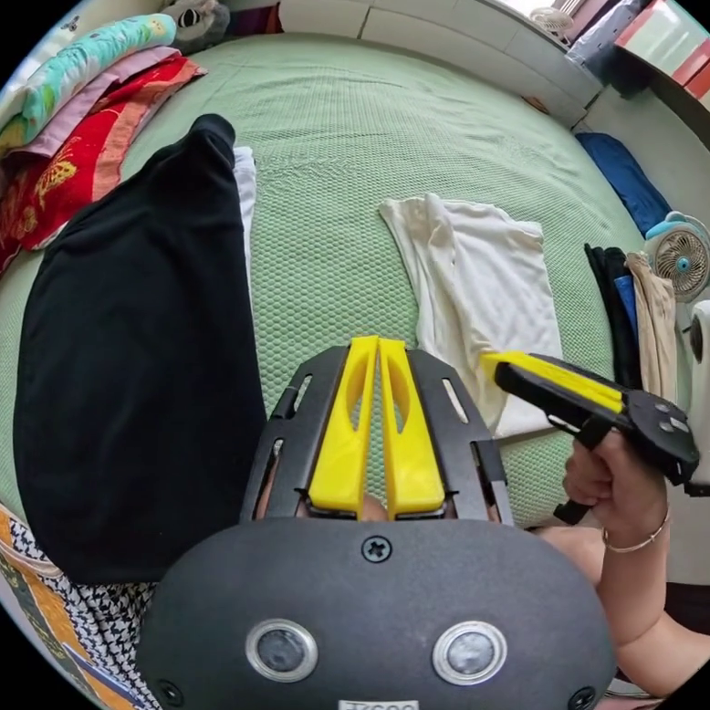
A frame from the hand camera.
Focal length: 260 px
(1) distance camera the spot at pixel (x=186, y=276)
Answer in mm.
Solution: About 169 mm.
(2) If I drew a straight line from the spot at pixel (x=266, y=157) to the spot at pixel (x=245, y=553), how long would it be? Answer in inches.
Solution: About 16.6 in.
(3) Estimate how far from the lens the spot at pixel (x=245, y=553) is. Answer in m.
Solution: About 0.045 m.
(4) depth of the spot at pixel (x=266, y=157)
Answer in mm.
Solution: About 292 mm.
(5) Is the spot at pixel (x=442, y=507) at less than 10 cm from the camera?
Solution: Yes.
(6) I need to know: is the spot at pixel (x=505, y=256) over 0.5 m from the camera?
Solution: No.
